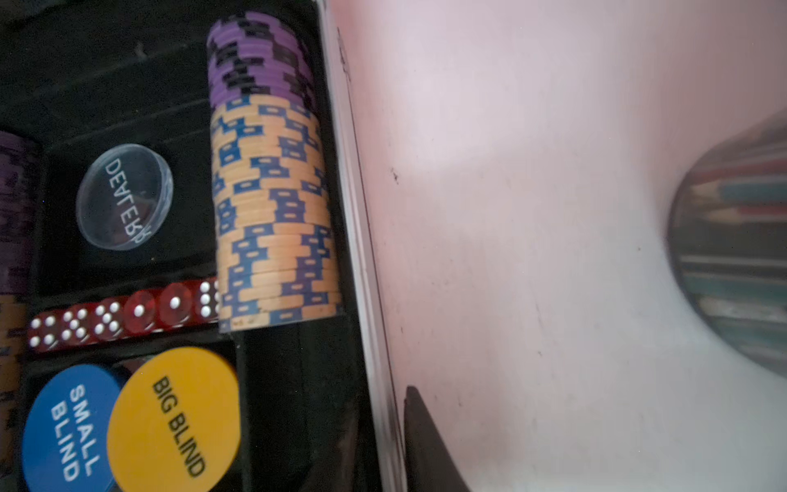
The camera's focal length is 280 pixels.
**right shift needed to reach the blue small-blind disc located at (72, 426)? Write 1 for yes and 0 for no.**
0

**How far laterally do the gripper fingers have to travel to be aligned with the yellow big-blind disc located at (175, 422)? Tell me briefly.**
Maybe 75 mm to the left.

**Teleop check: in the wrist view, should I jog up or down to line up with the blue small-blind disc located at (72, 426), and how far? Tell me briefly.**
Shift 20 mm down to line up.

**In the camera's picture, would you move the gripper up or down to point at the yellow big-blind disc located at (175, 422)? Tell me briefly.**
The gripper should go down.

